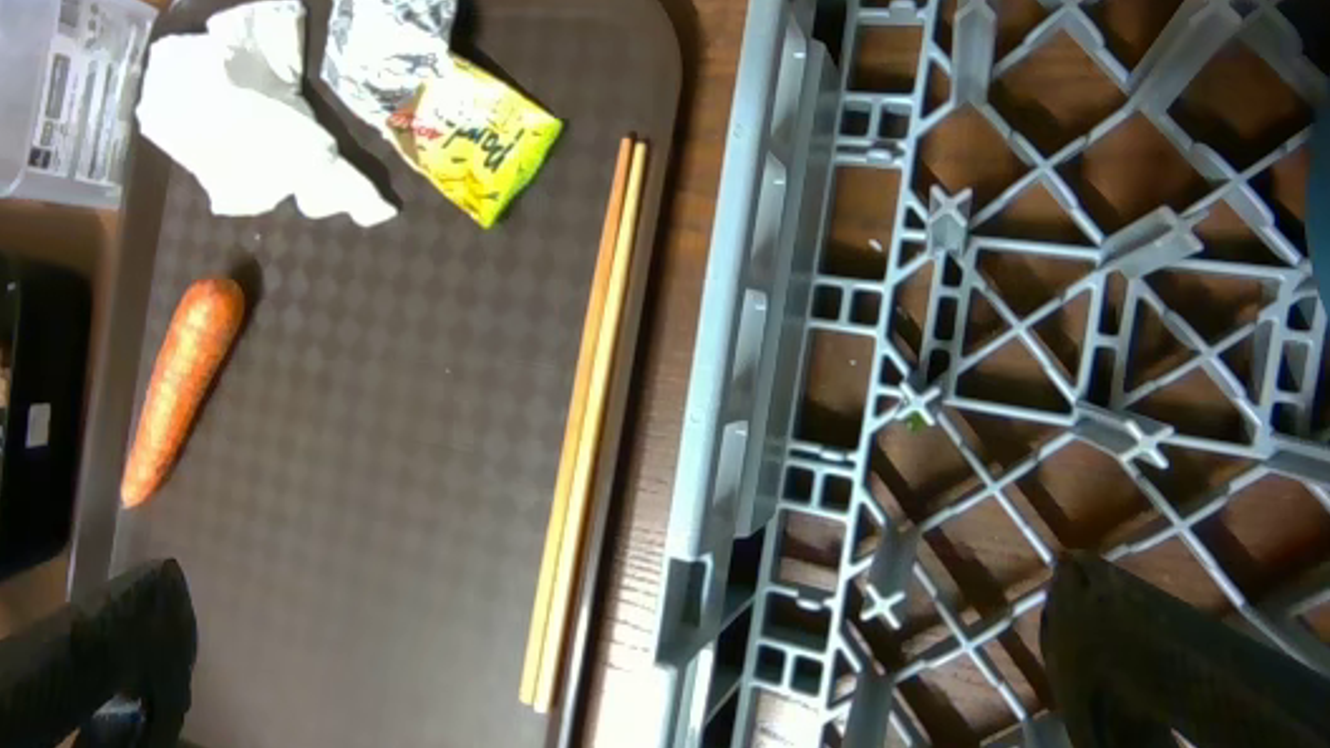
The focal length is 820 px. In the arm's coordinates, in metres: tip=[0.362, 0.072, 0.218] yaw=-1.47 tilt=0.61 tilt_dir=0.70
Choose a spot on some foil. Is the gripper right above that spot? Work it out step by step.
Foil: pixel (391, 18)
Spot straight below the gripper: (843, 460)
Gap right in the picture ≈ -0.187 m
Gap up in the picture ≈ 0.184 m
Picture right, in the arm's axes = (cos(yaw), sin(yaw)) = (cos(-1.47), sin(-1.47)) = (0.101, -0.995)
Picture up, in the arm's axes = (-sin(yaw), cos(yaw)) = (0.995, 0.101)
Move = gap right × picture right + gap up × picture up = -0.187 × (0.101, -0.995) + 0.184 × (0.995, 0.101) = (0.164, 0.205) m
Goal = tip + move = (0.362, 0.072) + (0.164, 0.205) = (0.526, 0.277) m
Distance to move = √(0.164² + 0.205²) = 0.263 m
Lined up (within 0.02 m)? 0.263 ≥ 0.02, so no
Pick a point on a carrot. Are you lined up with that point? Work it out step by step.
Carrot: pixel (207, 321)
Spot straight below the gripper: (843, 460)
Gap right in the picture ≈ -0.294 m
Gap up in the picture ≈ 0.054 m
Picture right, in the arm's axes = (cos(yaw), sin(yaw)) = (cos(-1.47), sin(-1.47)) = (0.101, -0.995)
Picture up, in the arm's axes = (-sin(yaw), cos(yaw)) = (0.995, 0.101)
Move = gap right × picture right + gap up × picture up = -0.294 × (0.101, -0.995) + 0.054 × (0.995, 0.101) = (0.024, 0.298) m
Goal = tip + move = (0.362, 0.072) + (0.024, 0.298) = (0.386, 0.370) m
Distance to move = √(0.024² + 0.298²) = 0.299 m
Lined up (within 0.02 m)? 0.299 ≥ 0.02, so no
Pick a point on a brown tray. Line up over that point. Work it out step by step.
Brown tray: pixel (346, 515)
Spot straight below the gripper: (843, 460)
Gap right in the picture ≈ -0.229 m
Gap up in the picture ≈ -0.037 m
Picture right, in the arm's axes = (cos(yaw), sin(yaw)) = (cos(-1.47), sin(-1.47)) = (0.101, -0.995)
Picture up, in the arm's axes = (-sin(yaw), cos(yaw)) = (0.995, 0.101)
Move = gap right × picture right + gap up × picture up = -0.229 × (0.101, -0.995) + (-0.037) × (0.995, 0.101) = (-0.060, 0.224) m
Goal = tip + move = (0.362, 0.072) + (-0.060, 0.224) = (0.302, 0.296) m
Distance to move = √((-0.060)² + 0.224²) = 0.232 m
Lined up before the move (within 0.02 m)? 0.232 ≥ 0.02, so no
